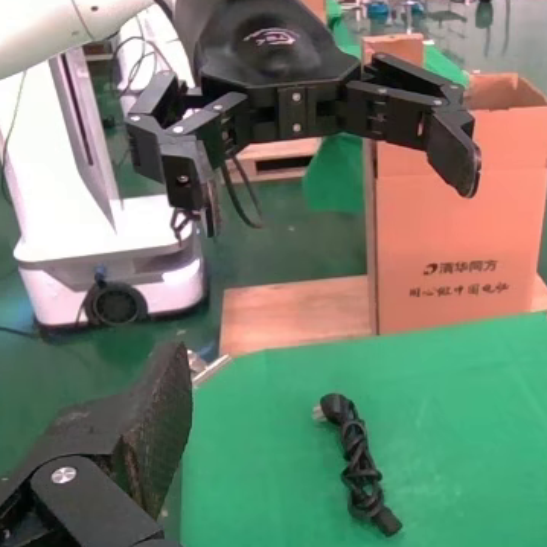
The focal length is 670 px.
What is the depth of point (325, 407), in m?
0.833
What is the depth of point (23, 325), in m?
2.349
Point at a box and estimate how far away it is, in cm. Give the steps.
Pixel: (451, 244)
Edges: (369, 206), (544, 199)
Apparent size = √((544 − 369)² + (206 − 199)²) = 175 px
True size ≈ 40.6 cm
Distance from the camera = focal length × true size ÷ apparent size = 670 × 40.6 ÷ 175 = 155.4 cm
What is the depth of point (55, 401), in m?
1.991
